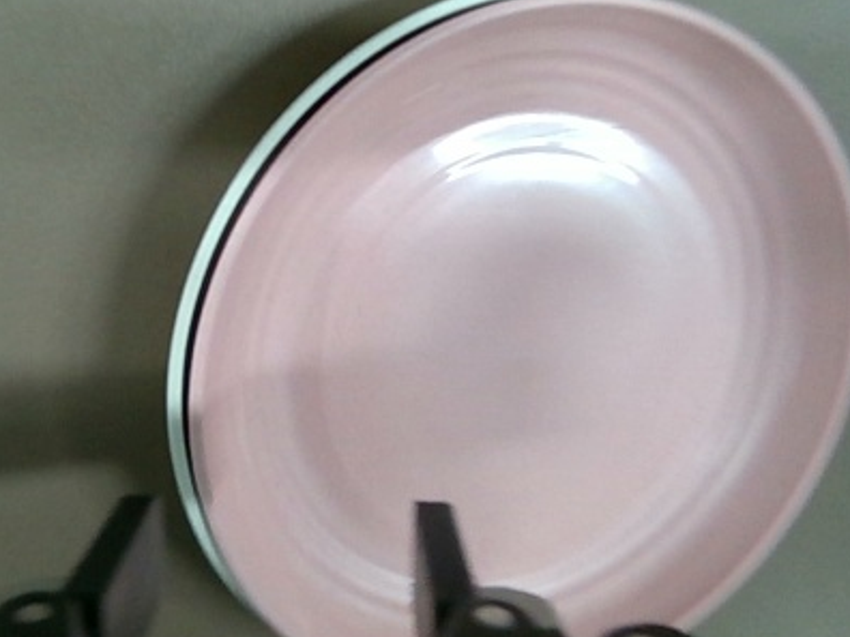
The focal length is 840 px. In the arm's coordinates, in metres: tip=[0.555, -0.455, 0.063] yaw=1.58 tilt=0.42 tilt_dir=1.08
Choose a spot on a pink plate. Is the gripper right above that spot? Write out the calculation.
Pink plate: at (537, 282)
Going straight down, the gripper lands at: (229, 468)
Gap right in the picture ≈ 0.092 m
Gap up in the picture ≈ 0.032 m
Picture right, in the arm's axes = (cos(yaw), sin(yaw)) = (cos(1.58), sin(1.58)) = (-0.009, 1.000)
Picture up, in the arm's axes = (-sin(yaw), cos(yaw)) = (-1.000, -0.009)
Move = gap right × picture right + gap up × picture up = 0.092 × (-0.009, 1.000) + 0.032 × (-1.000, -0.009) = (-0.033, 0.092) m
Target = tip + move = (0.555, -0.455) + (-0.033, 0.092) = (0.522, -0.363) m
Distance to move = √((-0.033)² + 0.092²) = 0.098 m
Lined up (within 0.02 m)? 0.098 ≥ 0.02, so no
